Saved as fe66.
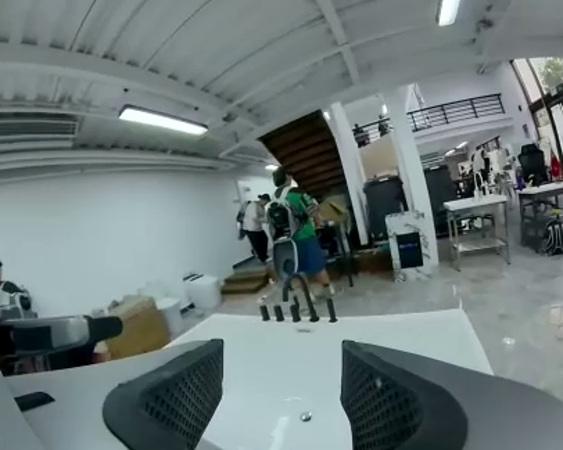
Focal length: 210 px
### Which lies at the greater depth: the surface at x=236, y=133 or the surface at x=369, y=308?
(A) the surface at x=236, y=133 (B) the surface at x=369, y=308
A

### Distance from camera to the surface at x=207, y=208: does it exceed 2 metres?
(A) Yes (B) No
A

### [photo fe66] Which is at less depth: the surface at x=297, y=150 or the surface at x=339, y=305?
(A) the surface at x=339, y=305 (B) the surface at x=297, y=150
A

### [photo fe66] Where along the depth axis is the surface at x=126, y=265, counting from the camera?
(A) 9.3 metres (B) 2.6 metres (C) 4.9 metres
B

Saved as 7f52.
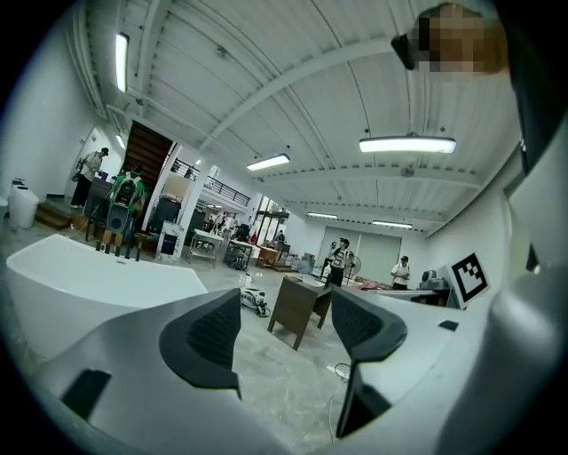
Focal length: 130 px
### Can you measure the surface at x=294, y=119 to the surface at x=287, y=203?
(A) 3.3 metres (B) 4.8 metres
A

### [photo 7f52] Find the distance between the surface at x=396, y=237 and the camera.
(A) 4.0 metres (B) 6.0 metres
A

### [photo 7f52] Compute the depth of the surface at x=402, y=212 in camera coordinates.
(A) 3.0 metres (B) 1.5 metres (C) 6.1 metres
A

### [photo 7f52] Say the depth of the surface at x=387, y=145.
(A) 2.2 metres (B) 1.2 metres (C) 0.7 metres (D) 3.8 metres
B

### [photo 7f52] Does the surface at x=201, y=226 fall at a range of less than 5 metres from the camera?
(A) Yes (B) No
A

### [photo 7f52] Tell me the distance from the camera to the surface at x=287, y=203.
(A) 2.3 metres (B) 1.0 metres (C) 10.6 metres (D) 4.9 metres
D

